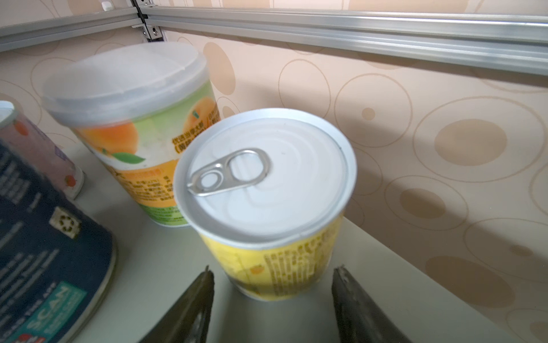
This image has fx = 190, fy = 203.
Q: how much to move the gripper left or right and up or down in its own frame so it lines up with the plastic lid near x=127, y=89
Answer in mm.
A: Move 59 millimetres to the left and 80 millimetres up.
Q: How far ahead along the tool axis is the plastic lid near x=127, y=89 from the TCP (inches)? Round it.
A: Roughly 1 inch.
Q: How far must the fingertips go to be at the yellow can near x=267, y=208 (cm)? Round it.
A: Around 5 centimetres to the yellow can near x=267, y=208.
